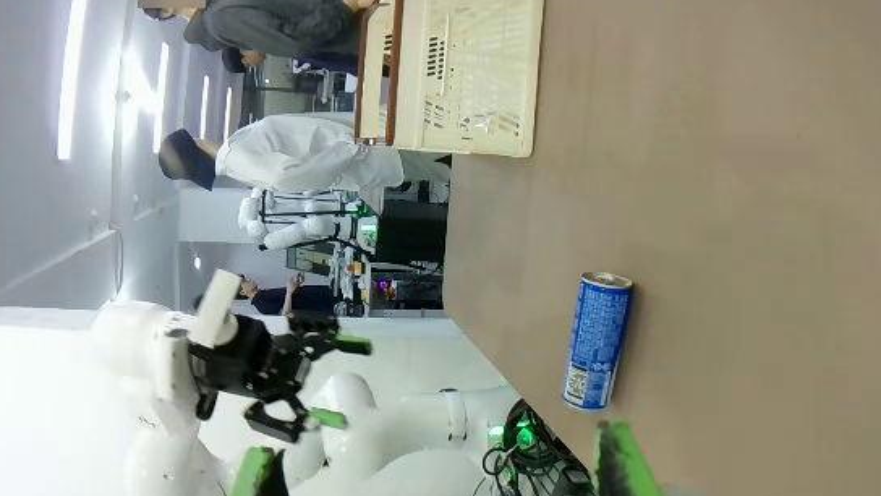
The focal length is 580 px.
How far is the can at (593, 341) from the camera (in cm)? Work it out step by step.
Physical size ~ 5.2 cm
Opposite edges: (571, 337), (622, 346)
Size in the image = sqrt((622 - 571)**2 + (346 - 337)**2) = 52 px
Distance from the camera = focal length * physical size / size in the image = 580 * 5.2 / 52 = 58.0 cm
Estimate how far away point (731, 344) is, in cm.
41.8
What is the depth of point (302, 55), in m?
1.796
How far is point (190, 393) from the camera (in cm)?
56.7
